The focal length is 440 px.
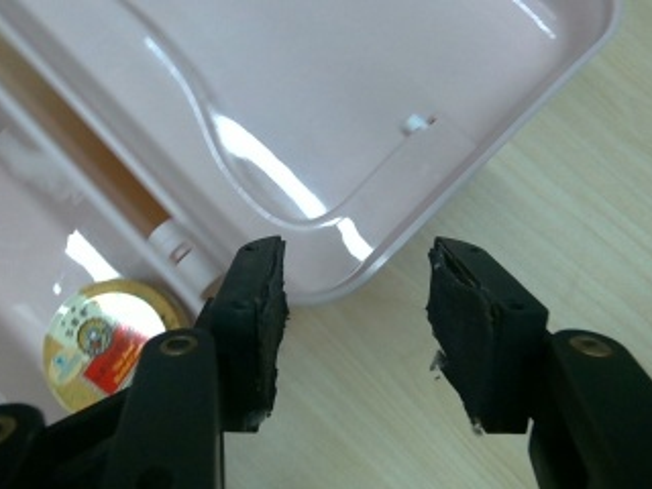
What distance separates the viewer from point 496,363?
7.1 cm

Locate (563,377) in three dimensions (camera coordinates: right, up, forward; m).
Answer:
(0.033, -0.019, 0.063)

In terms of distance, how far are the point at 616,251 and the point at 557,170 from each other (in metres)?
0.053

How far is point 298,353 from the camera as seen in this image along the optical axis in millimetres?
233

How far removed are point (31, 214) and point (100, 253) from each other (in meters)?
0.045

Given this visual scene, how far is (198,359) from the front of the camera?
6.6 cm

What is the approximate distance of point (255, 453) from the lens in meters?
0.229

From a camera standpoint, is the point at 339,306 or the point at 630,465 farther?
the point at 339,306

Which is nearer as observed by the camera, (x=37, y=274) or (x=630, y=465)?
(x=630, y=465)

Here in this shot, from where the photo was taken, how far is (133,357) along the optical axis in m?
0.210

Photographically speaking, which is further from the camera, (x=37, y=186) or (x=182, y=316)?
(x=37, y=186)

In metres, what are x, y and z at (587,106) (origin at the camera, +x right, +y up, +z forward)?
(0.144, 0.076, 0.244)

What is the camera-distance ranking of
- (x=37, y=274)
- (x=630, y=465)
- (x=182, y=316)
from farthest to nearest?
(x=37, y=274) > (x=182, y=316) > (x=630, y=465)

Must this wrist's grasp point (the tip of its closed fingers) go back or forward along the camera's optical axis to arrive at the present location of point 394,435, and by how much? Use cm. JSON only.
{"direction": "forward", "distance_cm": 11.6}

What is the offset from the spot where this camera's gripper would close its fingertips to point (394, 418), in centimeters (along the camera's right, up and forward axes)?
(2.8, -8.4, 11.7)

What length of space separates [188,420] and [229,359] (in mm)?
20

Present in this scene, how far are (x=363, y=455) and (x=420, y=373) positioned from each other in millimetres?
51

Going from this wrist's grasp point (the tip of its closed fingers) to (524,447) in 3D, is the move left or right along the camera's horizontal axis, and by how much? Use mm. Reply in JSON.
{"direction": "right", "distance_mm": 95}

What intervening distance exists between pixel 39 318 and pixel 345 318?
0.165 m

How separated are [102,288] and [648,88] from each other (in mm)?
308

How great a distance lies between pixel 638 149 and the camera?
24.2 cm

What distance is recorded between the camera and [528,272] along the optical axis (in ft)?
0.774

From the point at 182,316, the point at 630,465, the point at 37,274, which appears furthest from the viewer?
the point at 37,274

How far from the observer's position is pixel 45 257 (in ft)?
0.783

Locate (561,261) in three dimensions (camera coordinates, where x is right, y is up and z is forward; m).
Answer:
(0.125, -0.009, 0.236)

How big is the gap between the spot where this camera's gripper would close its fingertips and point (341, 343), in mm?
129

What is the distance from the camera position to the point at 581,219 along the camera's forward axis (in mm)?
238
